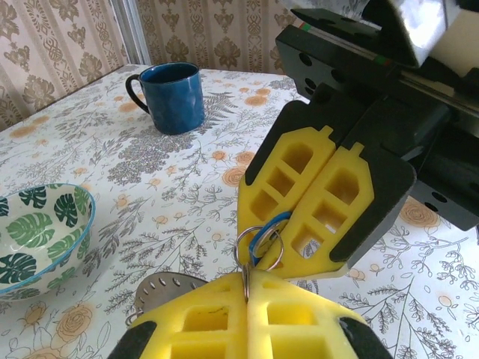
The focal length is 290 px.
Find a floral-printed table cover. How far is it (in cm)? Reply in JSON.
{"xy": [163, 190], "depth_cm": 35.7}
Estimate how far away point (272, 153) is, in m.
0.116
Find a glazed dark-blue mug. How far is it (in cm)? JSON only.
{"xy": [170, 85], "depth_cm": 39.7}
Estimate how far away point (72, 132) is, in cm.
48.6
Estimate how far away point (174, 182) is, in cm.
36.8
